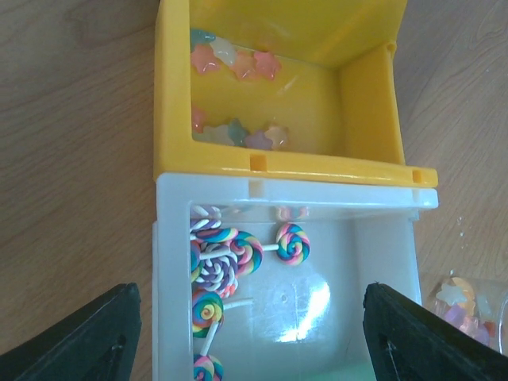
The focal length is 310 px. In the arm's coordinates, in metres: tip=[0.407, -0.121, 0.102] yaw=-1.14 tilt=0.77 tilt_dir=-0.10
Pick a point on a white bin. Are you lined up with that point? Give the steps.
White bin: pixel (300, 331)
Spot straight below the gripper: (190, 285)
Gap right in the image ~ 0.078 m
Gap up in the image ~ -0.032 m
Image right, in the arm's axes = (cos(yaw), sin(yaw)) = (cos(-1.14), sin(-1.14)) = (0.418, -0.909)
Image up, in the arm's axes = (-sin(yaw), cos(yaw)) = (0.909, 0.418)
Move = gap right * image right + gap up * image up = 0.078 * (0.418, -0.909) + (-0.032) * (0.909, 0.418) = (0.004, -0.084) m
Target = tip + move = (0.407, -0.121) + (0.004, -0.084) = (0.411, -0.205) m
Distance to move = sqrt(0.004**2 + (-0.084)**2) = 0.084 m
Lined up (within 0.02 m)? 0.084 >= 0.02, so no
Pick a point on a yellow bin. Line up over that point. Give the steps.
Yellow bin: pixel (332, 91)
Spot straight below the gripper: (190, 285)
Gap right in the image ~ 0.110 m
Gap up in the image ~ 0.141 m
Image right, in the arm's axes = (cos(yaw), sin(yaw)) = (cos(-1.14), sin(-1.14)) = (0.418, -0.909)
Image up, in the arm's axes = (-sin(yaw), cos(yaw)) = (0.909, 0.418)
Move = gap right * image right + gap up * image up = 0.110 * (0.418, -0.909) + 0.141 * (0.909, 0.418) = (0.174, -0.041) m
Target = tip + move = (0.407, -0.121) + (0.174, -0.041) = (0.581, -0.162) m
Distance to move = sqrt(0.174**2 + (-0.041)**2) = 0.179 m
Already lined up (within 0.02 m)? 0.179 >= 0.02, so no
